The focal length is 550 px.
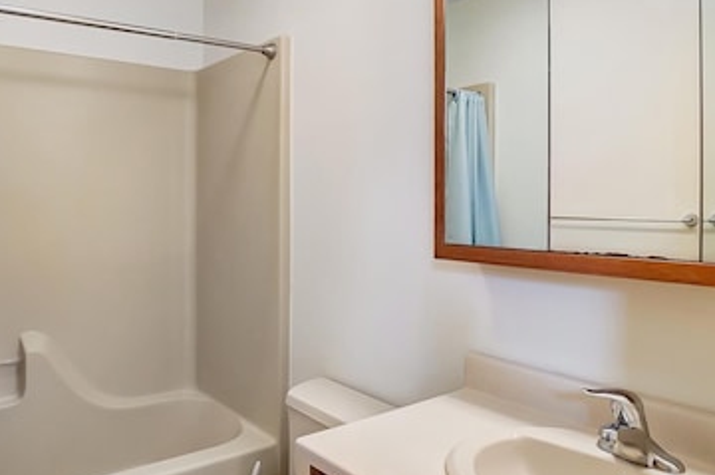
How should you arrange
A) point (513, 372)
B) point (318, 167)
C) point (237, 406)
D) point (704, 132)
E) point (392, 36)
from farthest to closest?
point (237, 406), point (318, 167), point (392, 36), point (513, 372), point (704, 132)

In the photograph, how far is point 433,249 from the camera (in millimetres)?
1545

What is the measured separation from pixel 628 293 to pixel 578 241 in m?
0.14

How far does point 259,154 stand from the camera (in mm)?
2241

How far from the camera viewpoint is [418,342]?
166 cm

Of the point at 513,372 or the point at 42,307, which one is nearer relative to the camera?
the point at 513,372

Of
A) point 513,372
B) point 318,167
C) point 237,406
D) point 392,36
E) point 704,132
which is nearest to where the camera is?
point 704,132

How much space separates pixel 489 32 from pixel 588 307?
2.32 ft

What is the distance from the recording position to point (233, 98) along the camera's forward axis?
7.84 ft

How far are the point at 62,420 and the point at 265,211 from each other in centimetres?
126

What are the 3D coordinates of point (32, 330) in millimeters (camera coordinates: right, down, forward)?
(-1401, 398, 2288)

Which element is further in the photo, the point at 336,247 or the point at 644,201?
the point at 336,247

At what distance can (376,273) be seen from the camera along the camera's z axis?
5.84 feet

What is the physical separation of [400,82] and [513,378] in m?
0.88

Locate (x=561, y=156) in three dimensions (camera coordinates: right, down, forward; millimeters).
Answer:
(469, -194, 1331)

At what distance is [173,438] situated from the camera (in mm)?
2585

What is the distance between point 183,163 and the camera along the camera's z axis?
2.68 meters

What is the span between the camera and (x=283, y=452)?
6.97ft

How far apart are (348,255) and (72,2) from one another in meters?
1.71

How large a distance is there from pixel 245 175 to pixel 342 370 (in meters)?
0.93

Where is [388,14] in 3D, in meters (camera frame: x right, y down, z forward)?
(0.09, -0.69, 1.68)

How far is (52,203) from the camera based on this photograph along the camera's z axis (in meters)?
2.31

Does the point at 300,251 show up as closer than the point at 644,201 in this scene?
No
